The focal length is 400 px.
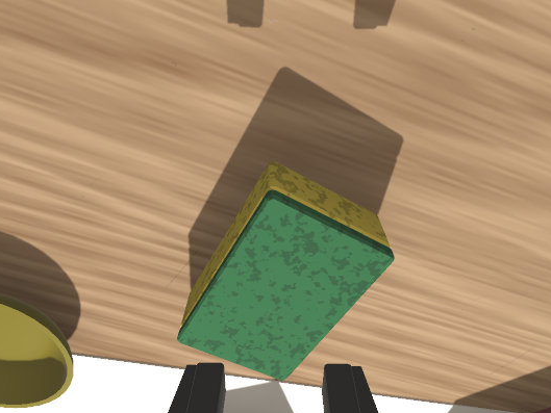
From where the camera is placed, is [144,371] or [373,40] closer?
[373,40]

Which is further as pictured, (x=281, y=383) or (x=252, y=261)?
(x=281, y=383)

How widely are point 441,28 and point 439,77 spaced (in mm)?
17

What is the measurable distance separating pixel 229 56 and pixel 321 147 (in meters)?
0.05

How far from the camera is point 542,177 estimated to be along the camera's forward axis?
0.17m

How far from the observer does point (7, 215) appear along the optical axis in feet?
0.59

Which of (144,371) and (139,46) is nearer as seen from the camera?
(139,46)

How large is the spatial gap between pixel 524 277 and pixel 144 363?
210 mm

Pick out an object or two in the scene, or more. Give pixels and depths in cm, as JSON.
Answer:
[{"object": "sponge", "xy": [283, 274], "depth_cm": 15.6}, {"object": "bowl", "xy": [3, 351], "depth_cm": 21.9}]

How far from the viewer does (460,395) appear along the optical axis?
24.4 cm

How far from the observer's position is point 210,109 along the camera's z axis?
0.509ft

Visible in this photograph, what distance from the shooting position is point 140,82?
0.15 metres

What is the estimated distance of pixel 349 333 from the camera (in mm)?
217

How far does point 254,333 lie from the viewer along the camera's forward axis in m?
0.17

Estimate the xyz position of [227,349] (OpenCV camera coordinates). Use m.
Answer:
(-0.021, 0.064, 0.178)

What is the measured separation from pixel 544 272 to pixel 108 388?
250 millimetres

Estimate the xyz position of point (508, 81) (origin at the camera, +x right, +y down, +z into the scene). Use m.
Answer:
(0.087, -0.047, 0.149)

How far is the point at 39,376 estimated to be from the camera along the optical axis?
0.22 meters
